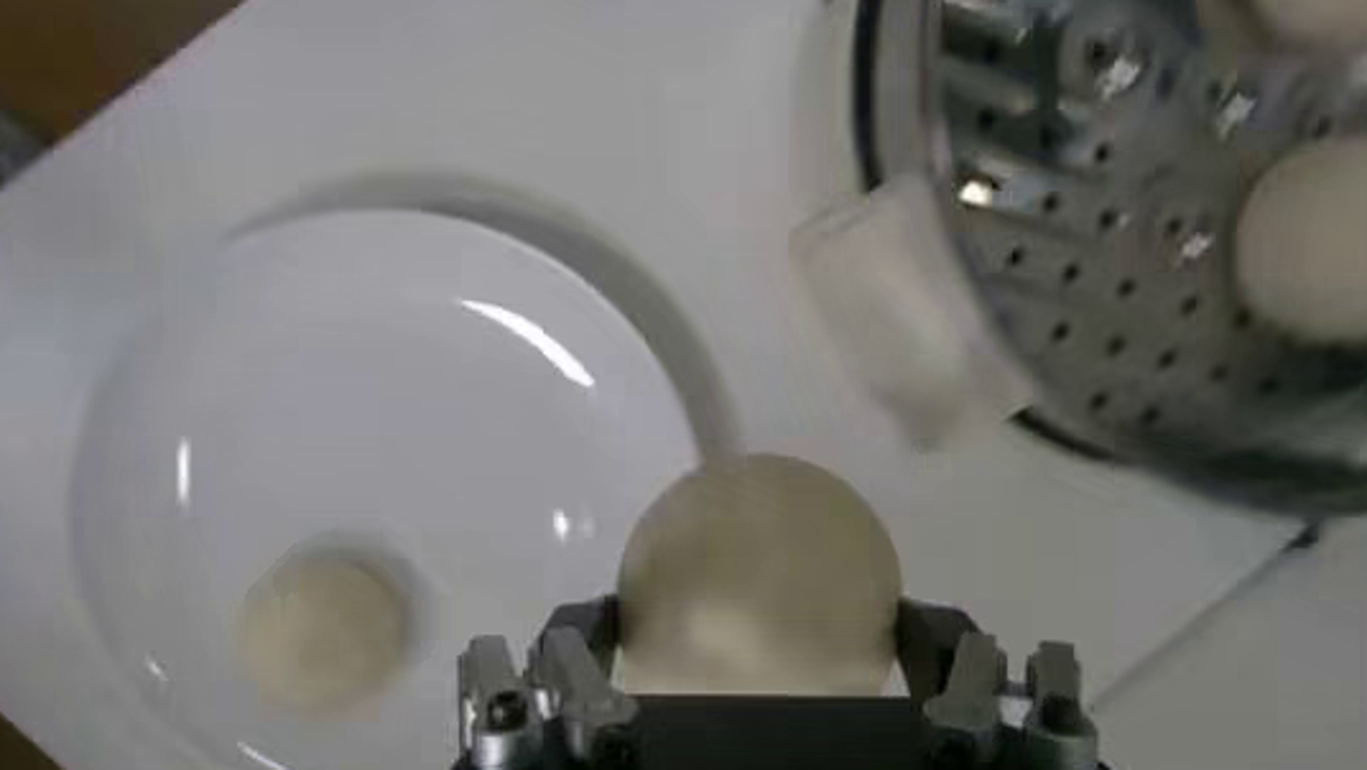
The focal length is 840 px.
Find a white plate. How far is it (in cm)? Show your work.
Position in the image: (386, 393)
Opposite edges: (166, 722), (539, 254)
Span in pixels = √((539 − 166)² + (722 − 254)²) = 598 px
Real span ≈ 33.3 cm
Depth = focal length × real span ÷ span in pixels = 840 × 33.3 ÷ 598 = 46.8 cm
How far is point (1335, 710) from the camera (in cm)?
57.3
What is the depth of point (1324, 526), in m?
0.540
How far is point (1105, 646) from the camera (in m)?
0.535
